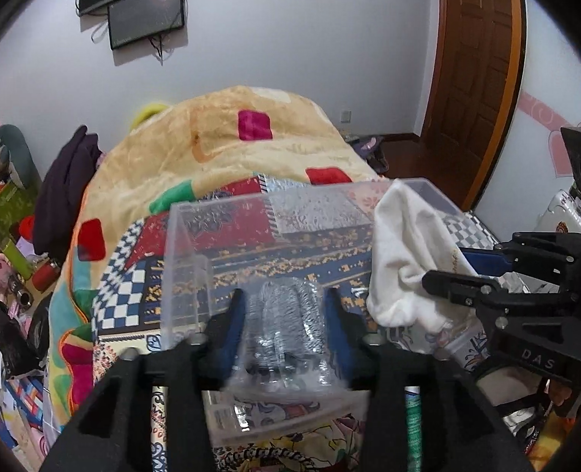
Please report how much more distance separates the camera from the pale grey-white wall seen at column 286, row 48 than from the spot seen at column 282, row 325. I need it in cm. Number only.
88.6
Next: the spot at column 363, row 131 or the spot at column 406, row 223, which is closer to the camera?
spot at column 406, row 223
Quick one: how much further out is the spot at column 384, row 112 than the spot at column 348, row 93? I need it in cm. Number only.
22.2
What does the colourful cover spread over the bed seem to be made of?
Fabric
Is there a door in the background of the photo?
Yes, there is.
Checking: how far is the spot seen at column 282, row 325 from the pale grey-white wall seen at column 286, row 48? I need it in cm. Number only.
145.6
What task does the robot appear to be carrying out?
It seems to be wiping the inside of a container with a cloth.
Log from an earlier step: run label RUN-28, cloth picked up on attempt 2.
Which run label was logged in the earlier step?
The logged run label was RUN-28.
